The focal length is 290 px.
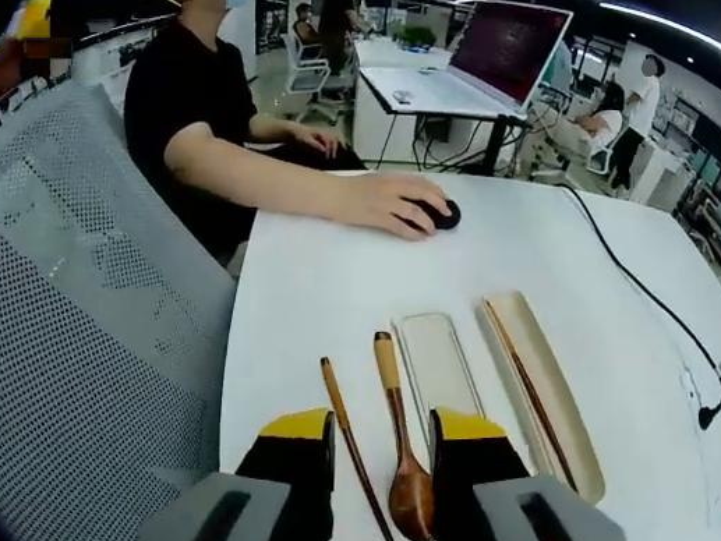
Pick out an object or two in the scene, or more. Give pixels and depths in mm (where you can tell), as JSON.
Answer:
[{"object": "black cable", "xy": [665, 308]}, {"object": "white table", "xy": [320, 289], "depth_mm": 301}, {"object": "tan case tray", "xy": [550, 403], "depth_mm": 205}, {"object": "black mouse", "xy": [437, 214], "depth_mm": 361}, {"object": "wooden spoon", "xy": [405, 449], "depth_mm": 193}, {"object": "single dark chopstick", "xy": [364, 473], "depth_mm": 182}]

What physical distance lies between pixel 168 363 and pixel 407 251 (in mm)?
279

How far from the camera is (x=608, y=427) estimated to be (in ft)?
0.62

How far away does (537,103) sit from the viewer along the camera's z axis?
1.75 m

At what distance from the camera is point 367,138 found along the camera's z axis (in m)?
2.03

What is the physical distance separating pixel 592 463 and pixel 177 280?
0.41m

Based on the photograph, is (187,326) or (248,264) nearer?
(187,326)

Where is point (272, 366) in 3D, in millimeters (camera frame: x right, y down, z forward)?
(-78, 83, 242)

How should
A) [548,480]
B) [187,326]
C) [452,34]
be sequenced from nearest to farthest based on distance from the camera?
[548,480], [187,326], [452,34]

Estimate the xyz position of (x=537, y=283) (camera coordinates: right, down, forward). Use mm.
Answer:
(218, 15, 318)

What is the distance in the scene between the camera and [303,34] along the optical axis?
116.38 inches

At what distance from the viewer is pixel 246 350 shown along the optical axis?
0.819ft

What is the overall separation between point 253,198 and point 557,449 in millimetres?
449

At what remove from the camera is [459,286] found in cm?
31.1

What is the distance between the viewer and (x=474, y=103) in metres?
0.44

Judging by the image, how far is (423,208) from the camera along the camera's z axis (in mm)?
361

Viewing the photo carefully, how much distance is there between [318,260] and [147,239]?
18.6cm

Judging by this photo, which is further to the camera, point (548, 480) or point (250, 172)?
point (250, 172)
